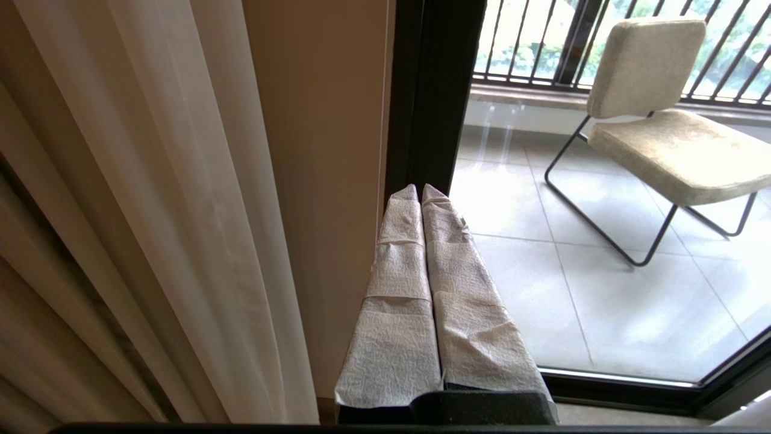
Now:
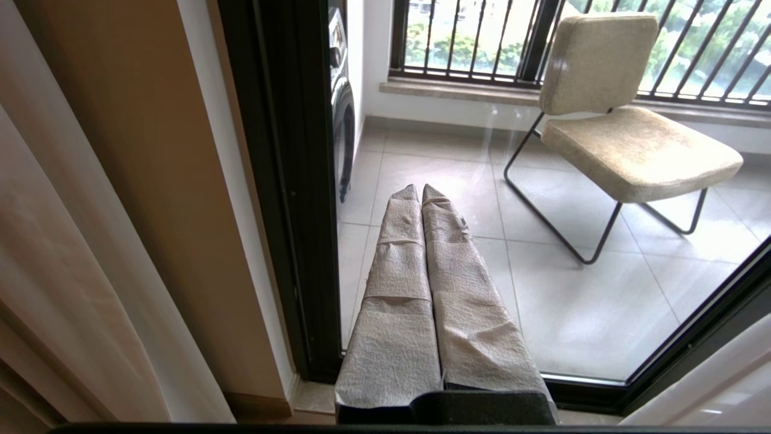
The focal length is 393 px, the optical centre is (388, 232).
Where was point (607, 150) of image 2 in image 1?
[660, 153]
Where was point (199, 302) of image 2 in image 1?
[313, 308]
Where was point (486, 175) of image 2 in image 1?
[527, 177]
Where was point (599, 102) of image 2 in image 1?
[644, 106]
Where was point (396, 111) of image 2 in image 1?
hidden
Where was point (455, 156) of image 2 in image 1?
[494, 159]
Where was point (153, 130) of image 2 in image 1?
[323, 139]
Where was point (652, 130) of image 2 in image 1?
[699, 133]
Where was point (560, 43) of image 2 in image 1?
[613, 48]
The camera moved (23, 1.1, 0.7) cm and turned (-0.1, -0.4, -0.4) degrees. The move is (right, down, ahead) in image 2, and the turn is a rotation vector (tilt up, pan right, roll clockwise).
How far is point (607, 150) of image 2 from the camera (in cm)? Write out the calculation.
In image 1: (660, 153)
Lens distortion: small
Without the rotation = (660, 153) rotated by (0.1, 0.4, 0.4) degrees = (665, 154)
Parallax in x = 665 - 607 = 58 px
Pixels from centre = 665 - 388 = 277 px
Depth = (focal length × move right - pixels from centre × move ahead) / parallax = (393 × 23 - 277 × 0.7) / 58 = (9039 - 193.9) / 58 = 8845.1 / 58 = 152.5 cm
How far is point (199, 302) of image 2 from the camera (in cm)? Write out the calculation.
In image 1: (313, 308)
Lens distortion: small
Without the rotation = (313, 308) rotated by (0.1, 0.4, 0.4) degrees = (315, 307)
Parallax in x = 315 - 199 = 116 px
Pixels from centre = 315 - 388 = -73 px
Depth = (focal length × move right - pixels from centre × move ahead) / parallax = (393 × 23 - (-73) × 0.7) / 116 = (9039 - (-51.1)) / 116 = 9090.1 / 116 = 78.4 cm
